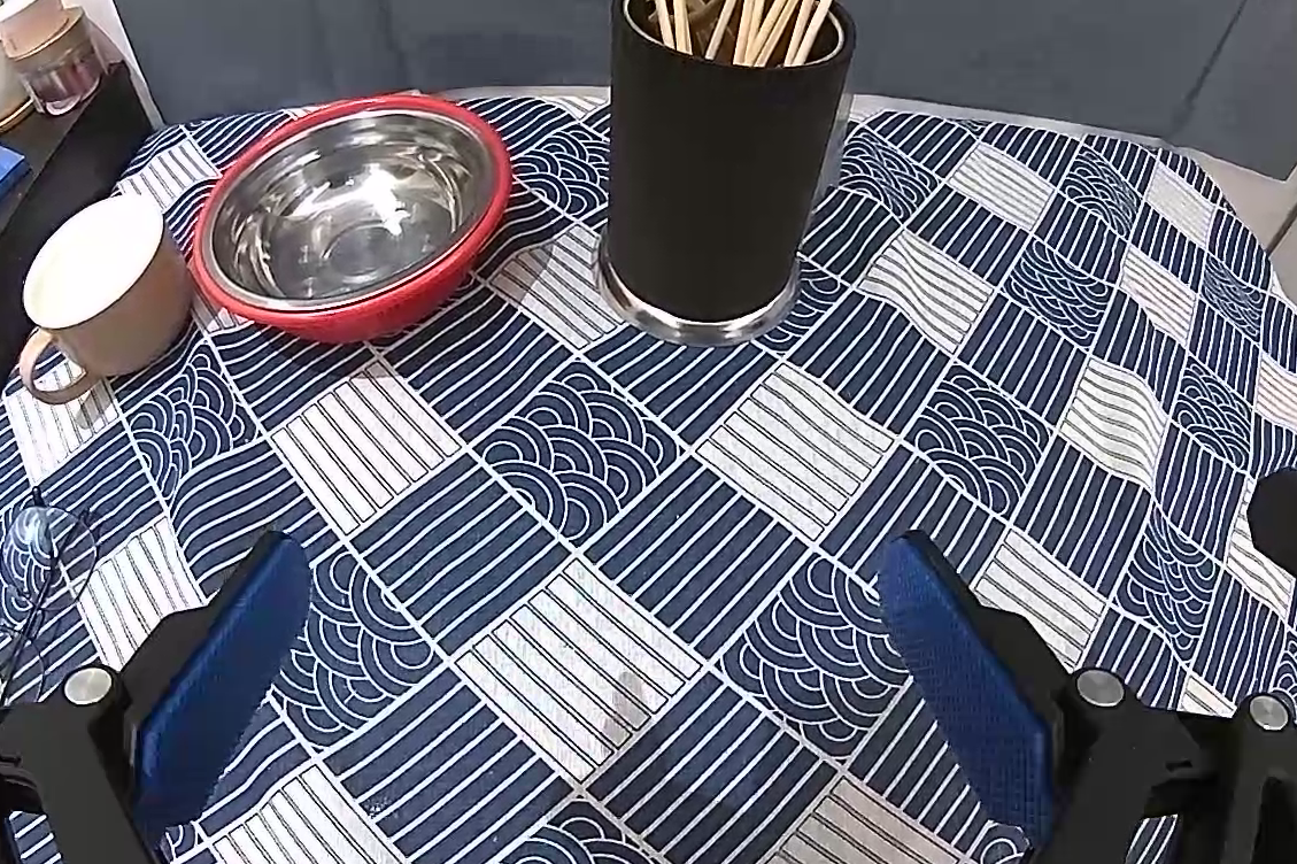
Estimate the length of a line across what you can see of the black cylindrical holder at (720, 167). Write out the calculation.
Actual span ≈ 9.7 cm
Edges: (610, 150), (817, 182)
Span in pixels = √((817 - 610)² + (182 - 150)²) = 209 px
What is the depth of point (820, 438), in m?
0.34
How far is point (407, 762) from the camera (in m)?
0.24
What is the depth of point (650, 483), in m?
0.32
